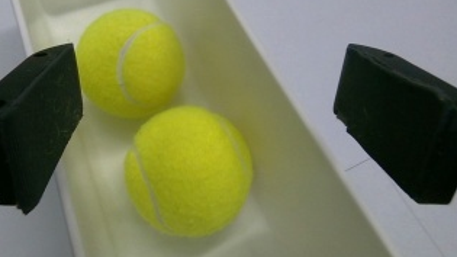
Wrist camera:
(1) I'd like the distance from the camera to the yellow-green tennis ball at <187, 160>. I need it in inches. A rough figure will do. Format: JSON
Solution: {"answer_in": 6}
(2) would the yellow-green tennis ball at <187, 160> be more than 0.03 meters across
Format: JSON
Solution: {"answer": true}
